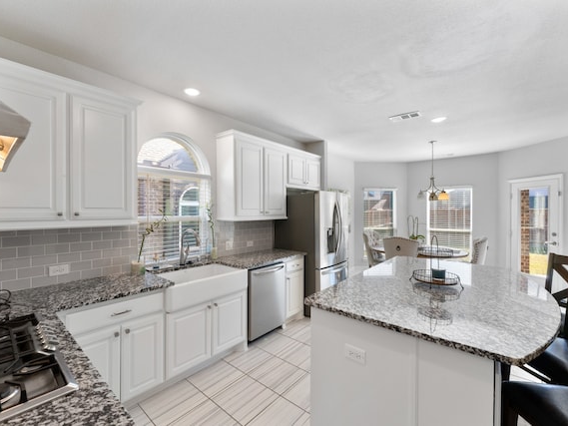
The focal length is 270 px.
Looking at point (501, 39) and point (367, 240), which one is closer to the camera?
point (501, 39)

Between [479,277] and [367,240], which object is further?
[367,240]

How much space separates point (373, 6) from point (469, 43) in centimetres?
85

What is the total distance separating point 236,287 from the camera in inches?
107

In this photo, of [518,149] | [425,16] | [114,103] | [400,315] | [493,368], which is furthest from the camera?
[518,149]

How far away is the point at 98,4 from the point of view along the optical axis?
1.56 m

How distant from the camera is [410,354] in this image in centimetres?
126

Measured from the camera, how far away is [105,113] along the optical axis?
6.66 feet

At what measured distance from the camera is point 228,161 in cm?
318

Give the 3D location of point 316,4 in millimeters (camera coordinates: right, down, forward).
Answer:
(187, -1216, 1575)

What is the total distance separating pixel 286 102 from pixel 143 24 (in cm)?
157

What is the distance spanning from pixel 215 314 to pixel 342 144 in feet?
12.1

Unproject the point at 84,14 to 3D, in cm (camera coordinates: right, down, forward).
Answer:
(-126, -125, 164)

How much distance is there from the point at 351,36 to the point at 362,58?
30 cm

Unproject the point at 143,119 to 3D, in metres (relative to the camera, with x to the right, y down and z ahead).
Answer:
(-1.40, -0.93, 2.60)

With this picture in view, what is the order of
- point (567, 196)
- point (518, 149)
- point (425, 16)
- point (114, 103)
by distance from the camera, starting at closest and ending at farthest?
point (425, 16)
point (114, 103)
point (567, 196)
point (518, 149)

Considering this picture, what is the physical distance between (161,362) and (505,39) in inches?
137

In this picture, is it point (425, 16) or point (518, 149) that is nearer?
point (425, 16)

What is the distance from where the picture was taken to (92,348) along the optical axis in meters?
1.75

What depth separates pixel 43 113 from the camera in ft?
5.72

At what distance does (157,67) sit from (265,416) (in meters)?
2.92

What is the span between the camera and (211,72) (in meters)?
2.33

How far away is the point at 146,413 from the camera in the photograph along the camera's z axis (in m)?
1.98
